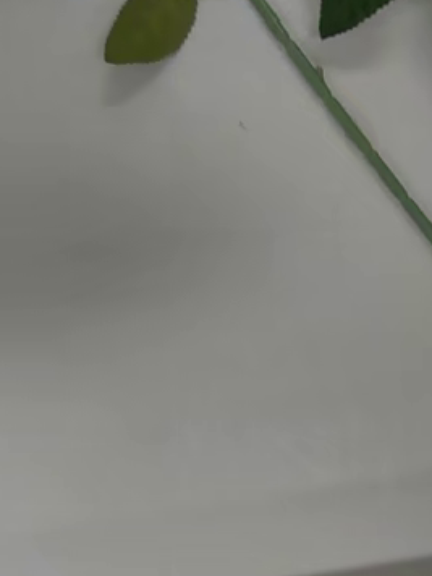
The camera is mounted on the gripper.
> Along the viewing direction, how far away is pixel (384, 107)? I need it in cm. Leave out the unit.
31.4
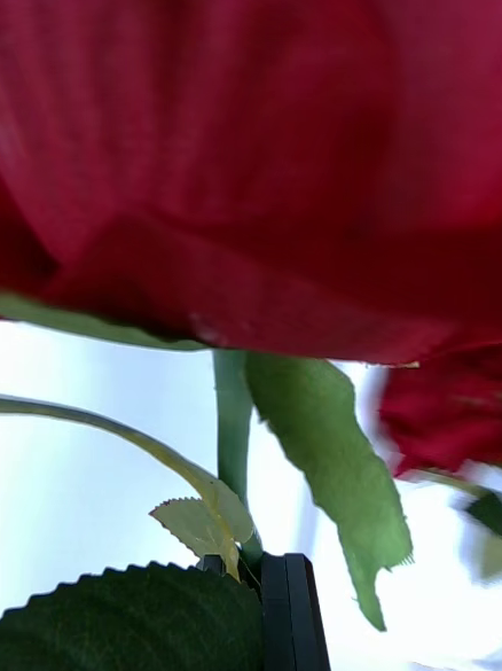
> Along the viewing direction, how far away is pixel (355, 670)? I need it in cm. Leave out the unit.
31.5
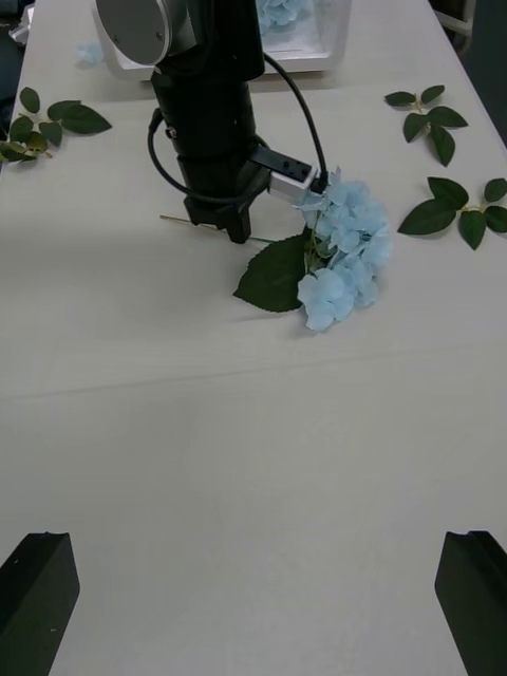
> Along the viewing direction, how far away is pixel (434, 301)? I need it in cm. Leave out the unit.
48.0
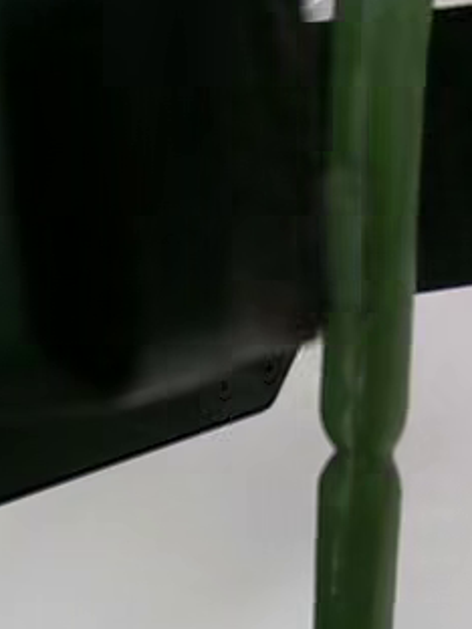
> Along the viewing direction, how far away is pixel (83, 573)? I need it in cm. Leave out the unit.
50.4
